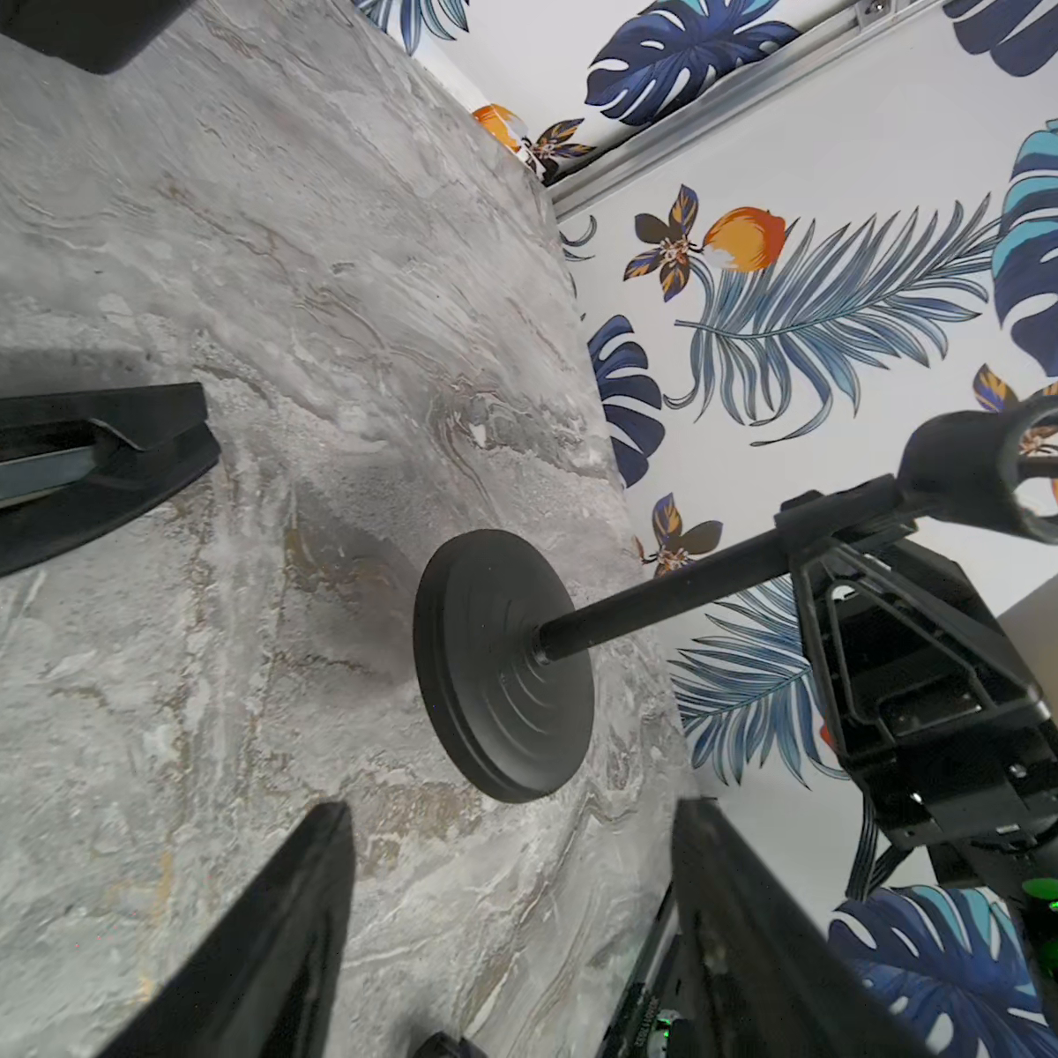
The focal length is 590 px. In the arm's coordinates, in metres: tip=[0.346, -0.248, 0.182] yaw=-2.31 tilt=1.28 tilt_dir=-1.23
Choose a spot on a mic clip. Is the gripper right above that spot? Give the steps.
Mic clip: pixel (1005, 465)
Going straight down, the gripper lands at: (26, 855)
Offset right in the picture: about 0.101 m
Offset up in the picture: about 0.088 m
Picture right, in the arm's axes = (cos(yaw), sin(yaw)) = (cos(-2.31), sin(-2.31)) = (-0.674, -0.739)
Picture up, in the arm's axes = (-sin(yaw), cos(yaw)) = (0.739, -0.674)
Move = offset right * picture right + offset up * picture up = 0.101 * (-0.674, -0.739) + 0.088 * (0.739, -0.674) = (-0.003, -0.134) m
New position = tip + move = (0.346, -0.248) + (-0.003, -0.134) = (0.343, -0.382) m
Distance to move = sqrt((-0.003)^2 + (-0.134)^2) = 0.134 m
Lined up (within 0.02 m)? 0.134 >= 0.02, so no
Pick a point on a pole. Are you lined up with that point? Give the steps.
Pole: pixel (656, 592)
Going straight down, the gripper lands at: (26, 855)
Offset right in the picture: about 0.135 m
Offset up in the picture: about 0.091 m
Picture right, in the arm's axes = (cos(yaw), sin(yaw)) = (cos(-2.31), sin(-2.31)) = (-0.674, -0.739)
Picture up, in the arm's axes = (-sin(yaw), cos(yaw)) = (0.739, -0.674)
Move = offset right * picture right + offset up * picture up = 0.135 * (-0.674, -0.739) + 0.091 * (0.739, -0.674) = (-0.024, -0.161) m
New position = tip + move = (0.346, -0.248) + (-0.024, -0.161) = (0.322, -0.409) m
Distance to move = sqrt((-0.024)^2 + (-0.161)^2) = 0.163 m
Lined up (within 0.02 m)? 0.163 >= 0.02, so no
